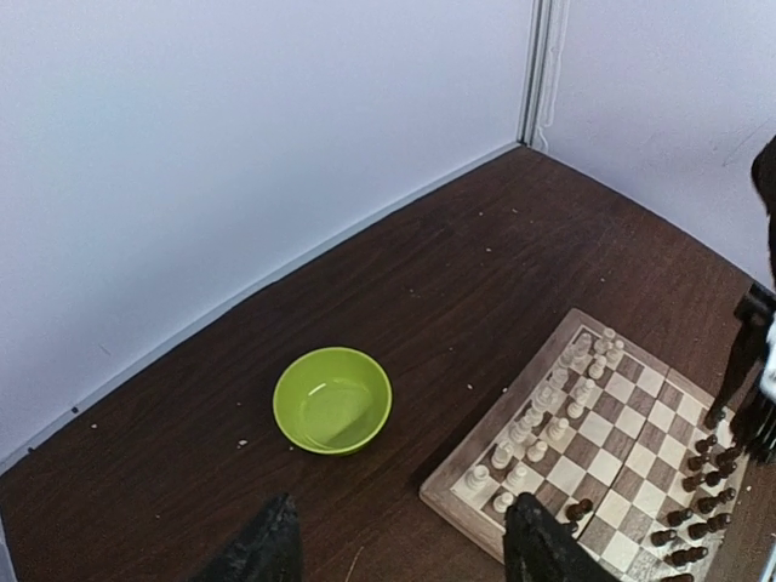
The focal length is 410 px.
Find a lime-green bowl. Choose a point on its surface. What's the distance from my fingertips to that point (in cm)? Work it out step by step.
Where the fingertips would meet: pixel (403, 514), depth ≈ 9.3 cm
Lime-green bowl: pixel (332, 399), depth ≈ 41.2 cm
Ahead = object depth − fingertip depth = 41.2 − 9.3 = 31.9 cm
Right of the fingertips ≈ -7.0 cm
Down from the fingertips ≈ 4.7 cm
Total distance = √(ahead² + right² + down²) = √(31.9² + (-7.0)² + 4.7²) = 33.0 cm
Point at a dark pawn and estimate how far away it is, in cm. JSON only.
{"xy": [661, 538], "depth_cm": 28.0}
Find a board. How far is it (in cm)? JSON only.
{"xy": [621, 455], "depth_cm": 34.4}
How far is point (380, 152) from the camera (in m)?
0.590
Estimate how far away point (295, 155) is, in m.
0.492
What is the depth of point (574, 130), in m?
0.750
